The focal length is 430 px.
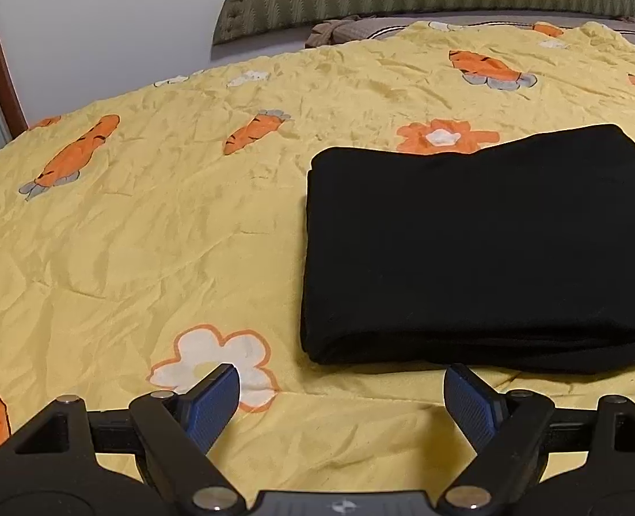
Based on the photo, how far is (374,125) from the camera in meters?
0.421

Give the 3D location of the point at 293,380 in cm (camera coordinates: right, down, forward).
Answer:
(-1.1, 5.7, 19.5)

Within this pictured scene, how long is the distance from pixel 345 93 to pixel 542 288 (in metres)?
0.403

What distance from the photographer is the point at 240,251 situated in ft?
0.933

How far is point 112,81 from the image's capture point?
1265mm

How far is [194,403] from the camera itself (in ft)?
0.353

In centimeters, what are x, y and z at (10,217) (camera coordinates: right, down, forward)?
(-34.1, -4.6, 38.8)

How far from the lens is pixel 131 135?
0.509 metres

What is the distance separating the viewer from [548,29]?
2.706 feet

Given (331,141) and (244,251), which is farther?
(331,141)

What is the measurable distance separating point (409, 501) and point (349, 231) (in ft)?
0.579

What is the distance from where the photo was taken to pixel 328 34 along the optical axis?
1.250 meters

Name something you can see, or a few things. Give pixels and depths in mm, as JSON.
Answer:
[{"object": "black pants", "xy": [520, 253], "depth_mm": 201}]

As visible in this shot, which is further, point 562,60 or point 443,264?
point 562,60

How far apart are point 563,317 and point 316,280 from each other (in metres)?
0.113

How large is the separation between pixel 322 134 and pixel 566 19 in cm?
153.8

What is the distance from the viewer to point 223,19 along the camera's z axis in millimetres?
1208

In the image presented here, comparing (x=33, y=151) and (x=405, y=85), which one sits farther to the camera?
(x=33, y=151)
